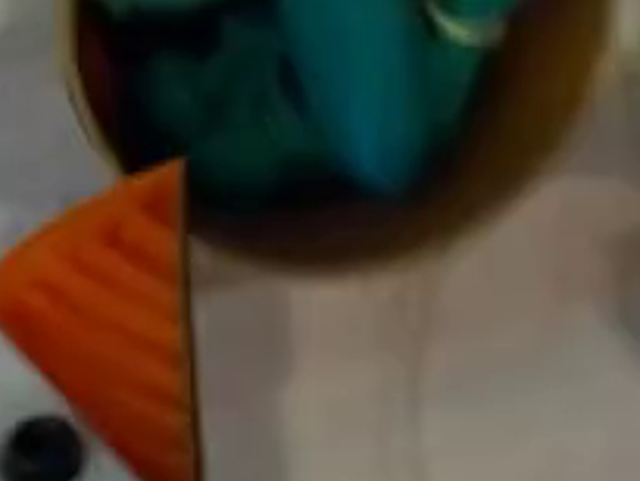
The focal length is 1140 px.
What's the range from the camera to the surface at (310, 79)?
about 283 millimetres
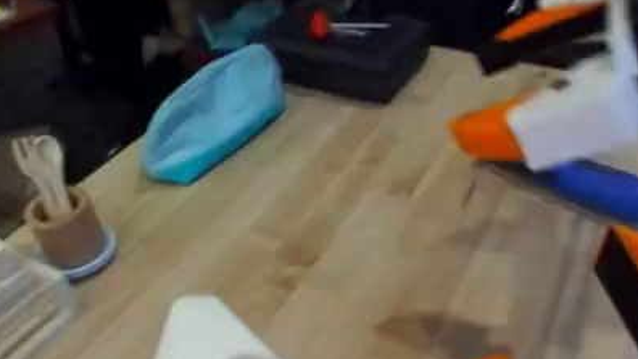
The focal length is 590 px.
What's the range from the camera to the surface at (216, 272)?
about 570 millimetres
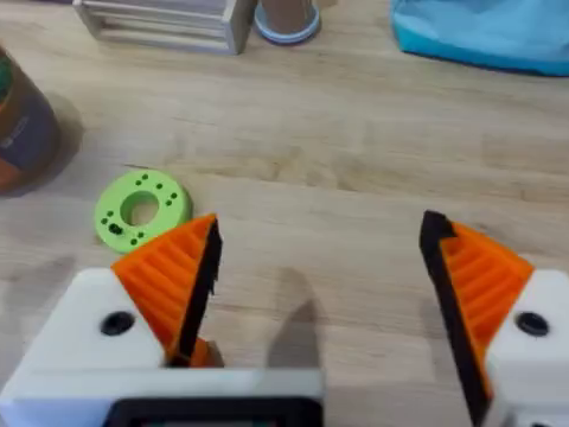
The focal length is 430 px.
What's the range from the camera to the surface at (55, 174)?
about 477 millimetres
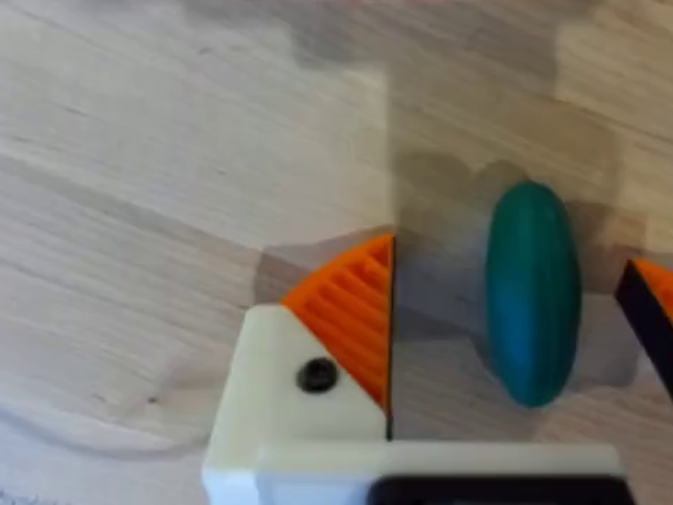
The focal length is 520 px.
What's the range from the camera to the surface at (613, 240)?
about 194 millimetres
